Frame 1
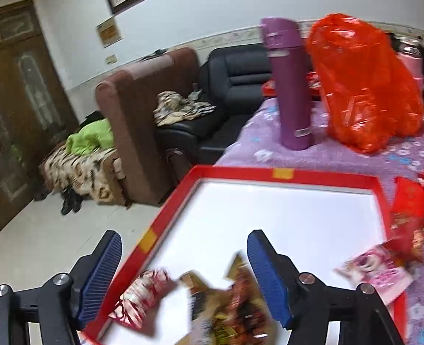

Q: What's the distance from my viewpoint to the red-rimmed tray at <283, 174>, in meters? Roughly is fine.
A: ~0.28 m
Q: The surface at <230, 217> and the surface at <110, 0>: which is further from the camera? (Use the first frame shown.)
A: the surface at <110, 0>
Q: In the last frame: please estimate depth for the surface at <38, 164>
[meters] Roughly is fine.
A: ~2.31 m
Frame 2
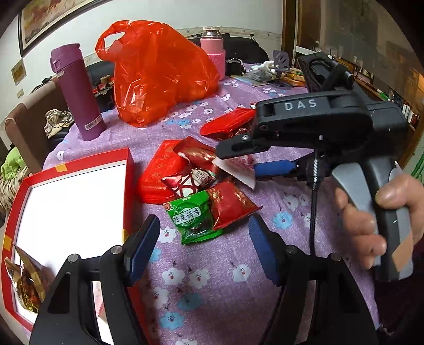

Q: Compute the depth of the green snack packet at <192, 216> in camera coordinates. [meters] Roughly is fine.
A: ~0.15 m
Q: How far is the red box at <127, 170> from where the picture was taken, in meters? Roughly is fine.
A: ~0.18 m
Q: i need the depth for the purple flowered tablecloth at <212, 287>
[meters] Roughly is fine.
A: ~0.12 m
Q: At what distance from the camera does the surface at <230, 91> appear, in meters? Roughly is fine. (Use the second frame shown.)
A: ~0.39 m
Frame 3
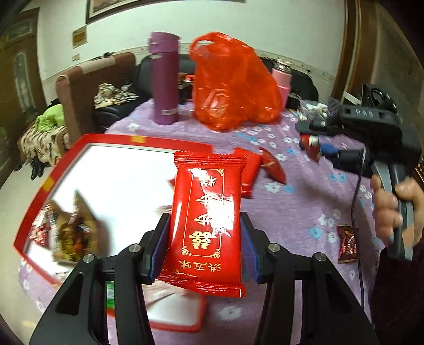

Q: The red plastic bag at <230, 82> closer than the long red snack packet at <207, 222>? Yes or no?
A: no
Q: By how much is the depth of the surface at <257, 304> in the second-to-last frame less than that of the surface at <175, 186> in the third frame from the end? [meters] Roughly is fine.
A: 1.48 m
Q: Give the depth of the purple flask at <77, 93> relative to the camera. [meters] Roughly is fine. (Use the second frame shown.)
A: ~0.21 m
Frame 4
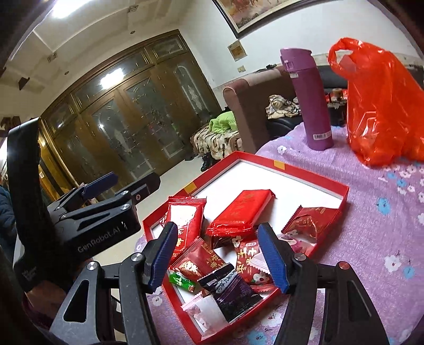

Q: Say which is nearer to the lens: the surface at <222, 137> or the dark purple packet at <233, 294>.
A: the dark purple packet at <233, 294>
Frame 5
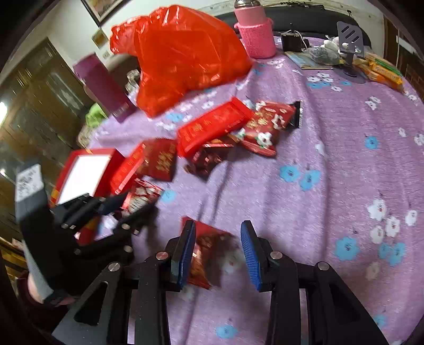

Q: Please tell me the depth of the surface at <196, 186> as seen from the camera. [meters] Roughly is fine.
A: ~0.19 m
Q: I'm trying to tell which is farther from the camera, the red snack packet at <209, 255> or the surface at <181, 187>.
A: the surface at <181, 187>
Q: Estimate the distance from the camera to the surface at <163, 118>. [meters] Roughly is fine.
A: ~0.29 m
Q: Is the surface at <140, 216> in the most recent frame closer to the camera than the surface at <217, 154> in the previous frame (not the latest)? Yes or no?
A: yes
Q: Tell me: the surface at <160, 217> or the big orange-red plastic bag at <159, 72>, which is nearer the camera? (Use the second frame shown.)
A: the surface at <160, 217>
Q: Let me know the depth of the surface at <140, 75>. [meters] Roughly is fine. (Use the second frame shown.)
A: ~0.26 m
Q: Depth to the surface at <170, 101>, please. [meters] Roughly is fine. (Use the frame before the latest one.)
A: ~2.77 m
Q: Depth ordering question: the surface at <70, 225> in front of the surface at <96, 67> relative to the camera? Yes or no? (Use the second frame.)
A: yes
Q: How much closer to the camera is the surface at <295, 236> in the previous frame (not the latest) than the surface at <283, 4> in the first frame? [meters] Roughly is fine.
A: 1.12 m
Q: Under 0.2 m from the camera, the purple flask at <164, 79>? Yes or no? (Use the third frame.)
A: no
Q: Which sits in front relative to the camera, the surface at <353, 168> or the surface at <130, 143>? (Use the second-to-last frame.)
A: the surface at <353, 168>
